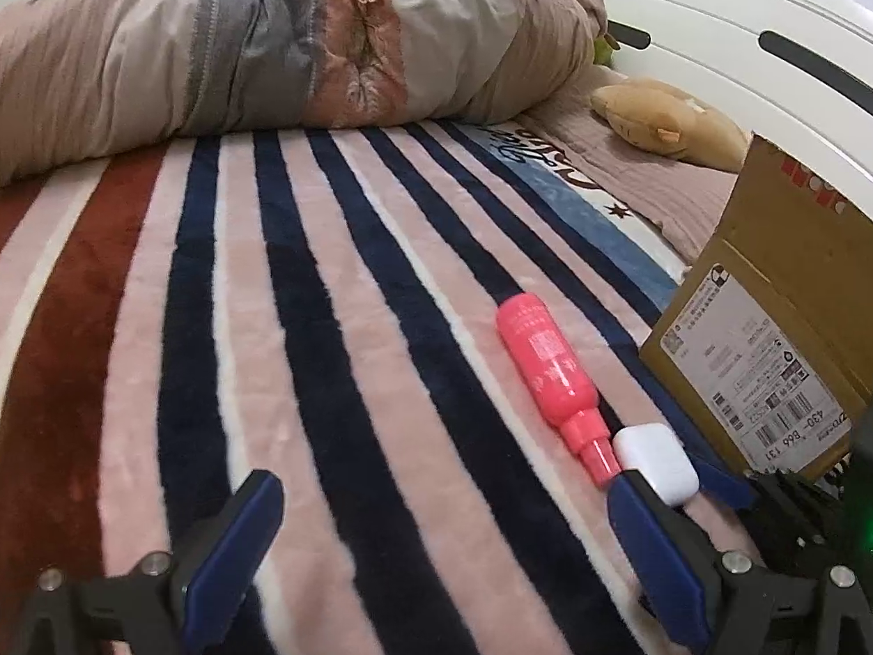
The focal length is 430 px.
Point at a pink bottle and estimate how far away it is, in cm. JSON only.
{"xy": [566, 396], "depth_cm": 21.3}
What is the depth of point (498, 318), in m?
0.261
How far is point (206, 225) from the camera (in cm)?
28.5
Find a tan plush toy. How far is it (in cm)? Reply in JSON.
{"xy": [655, 116], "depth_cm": 44.5}
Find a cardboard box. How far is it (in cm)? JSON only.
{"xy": [802, 305], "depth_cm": 16.7}
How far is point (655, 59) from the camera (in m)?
0.760
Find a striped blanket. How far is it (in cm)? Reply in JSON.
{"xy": [136, 330], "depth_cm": 19.8}
